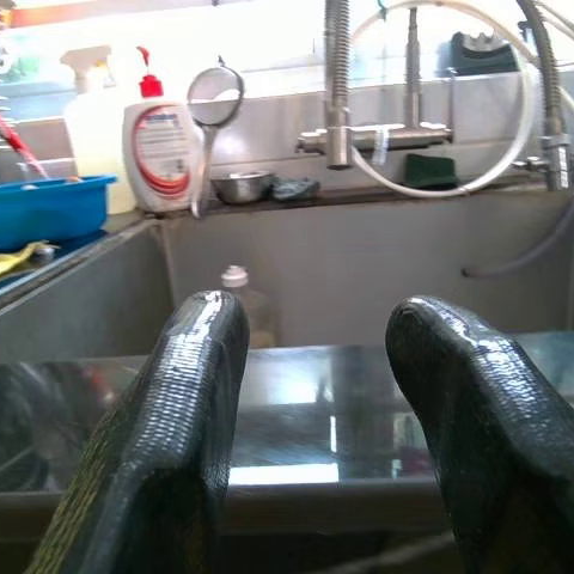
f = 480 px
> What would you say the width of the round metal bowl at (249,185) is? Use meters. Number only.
0.04
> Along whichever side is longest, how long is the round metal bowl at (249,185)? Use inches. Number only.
3
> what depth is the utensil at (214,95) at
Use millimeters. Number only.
599
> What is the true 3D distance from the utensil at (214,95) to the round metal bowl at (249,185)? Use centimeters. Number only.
13
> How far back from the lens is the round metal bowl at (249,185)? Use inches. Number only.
23
